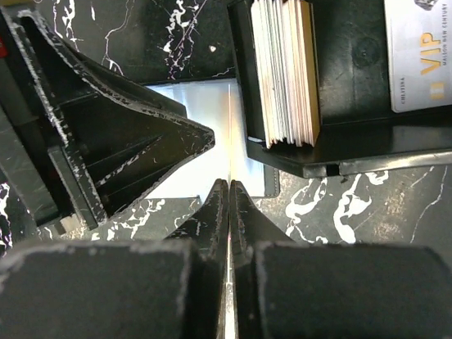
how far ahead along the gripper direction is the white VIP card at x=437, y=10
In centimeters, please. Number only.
11.7

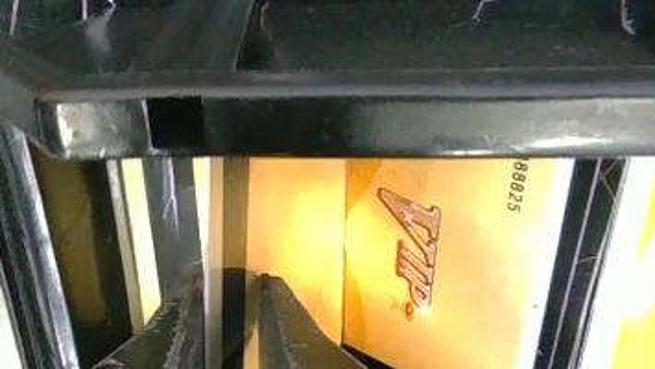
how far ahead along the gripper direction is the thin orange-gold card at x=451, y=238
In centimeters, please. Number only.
0.9

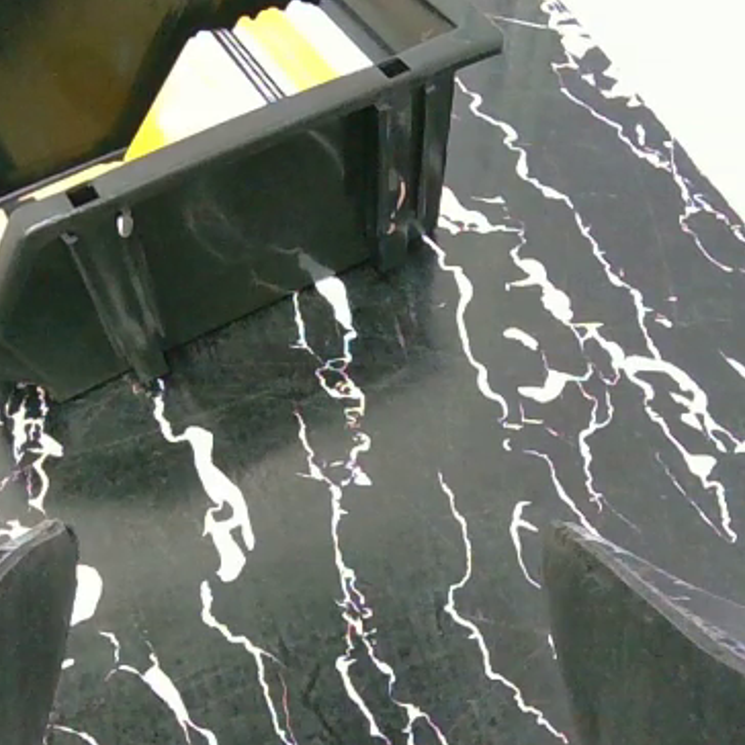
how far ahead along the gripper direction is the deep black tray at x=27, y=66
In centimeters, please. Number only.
19.2

